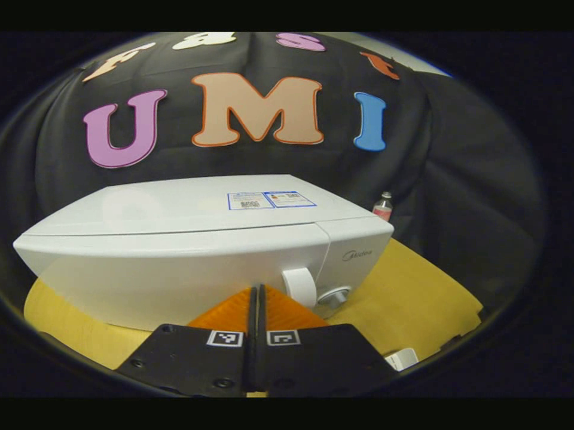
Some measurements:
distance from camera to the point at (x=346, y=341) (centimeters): 6.6
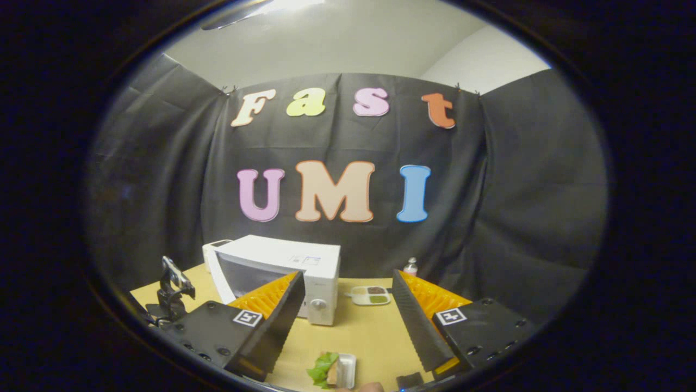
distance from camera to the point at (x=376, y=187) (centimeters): 79.2
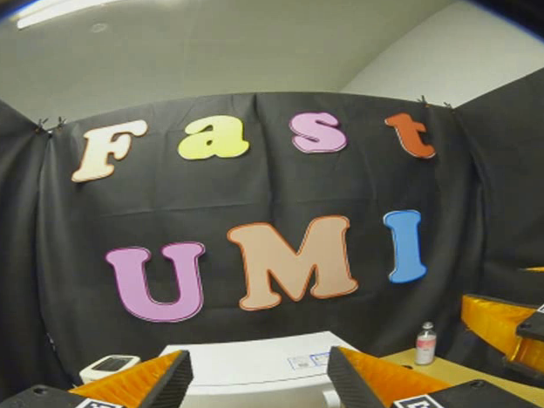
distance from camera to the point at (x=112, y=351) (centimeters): 53.7
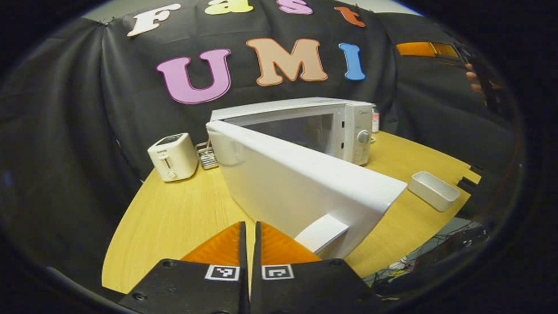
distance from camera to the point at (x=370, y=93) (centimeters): 85.1
